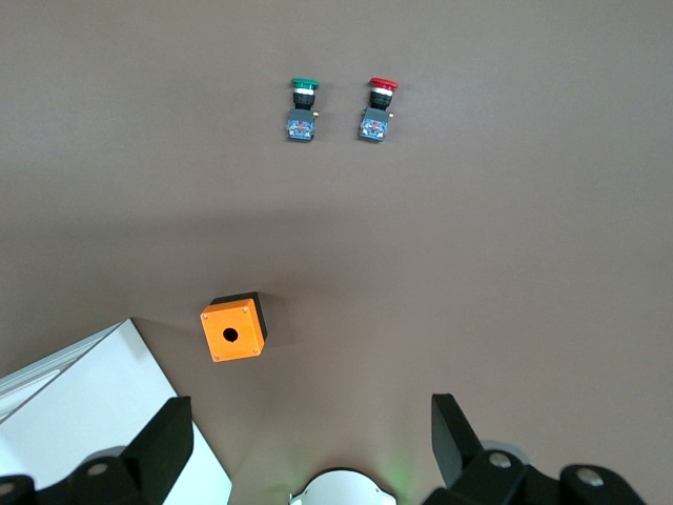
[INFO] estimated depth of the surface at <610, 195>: 58.7 cm
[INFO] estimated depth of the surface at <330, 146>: 57.8 cm
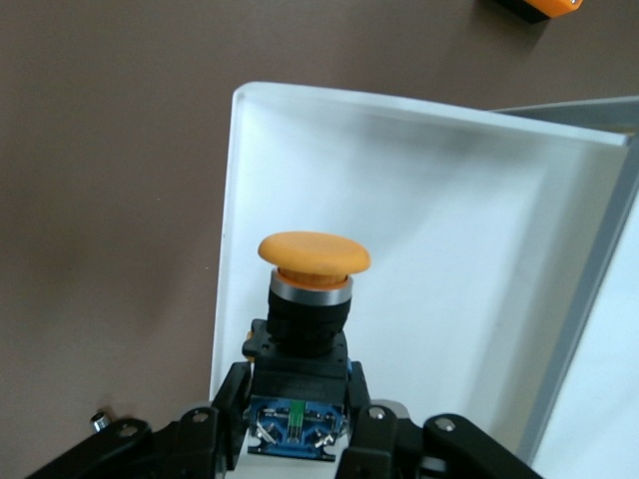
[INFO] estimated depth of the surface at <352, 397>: 12.9 cm
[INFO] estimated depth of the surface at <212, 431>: 10.8 cm
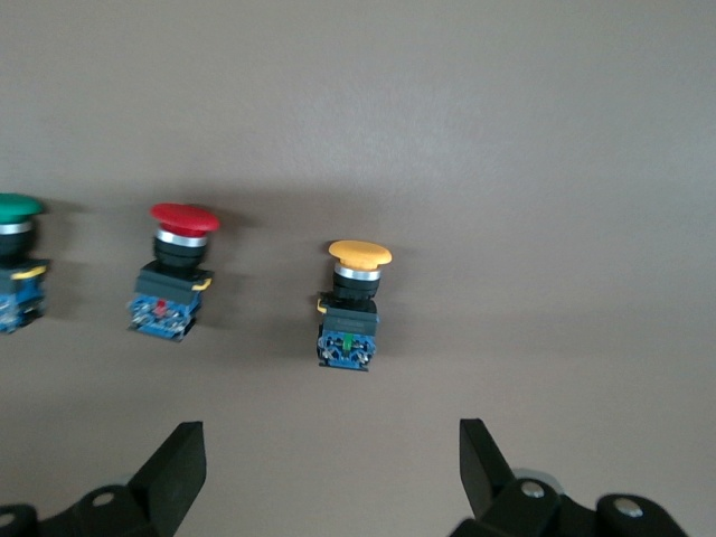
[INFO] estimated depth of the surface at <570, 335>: 31.3 cm
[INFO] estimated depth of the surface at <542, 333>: 31.1 cm
